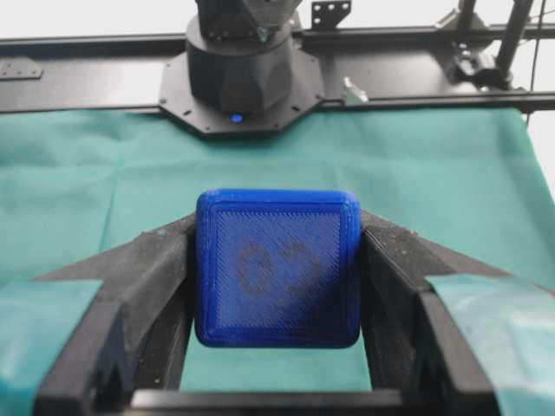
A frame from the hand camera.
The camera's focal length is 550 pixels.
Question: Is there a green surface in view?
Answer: Yes, there is.

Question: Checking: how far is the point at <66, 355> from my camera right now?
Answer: approximately 8.8 cm

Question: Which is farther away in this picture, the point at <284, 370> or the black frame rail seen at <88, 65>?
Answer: the black frame rail seen at <88, 65>

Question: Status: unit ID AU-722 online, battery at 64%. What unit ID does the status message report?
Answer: AU-722

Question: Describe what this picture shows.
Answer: A blue block with faint round marks on its face is between two dark gripper fingers, above a green cloth-like surface with a black robot base and metal frame behind it.

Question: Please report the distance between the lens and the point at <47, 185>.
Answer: approximately 59.2 cm

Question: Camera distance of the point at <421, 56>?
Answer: approximately 75.4 cm

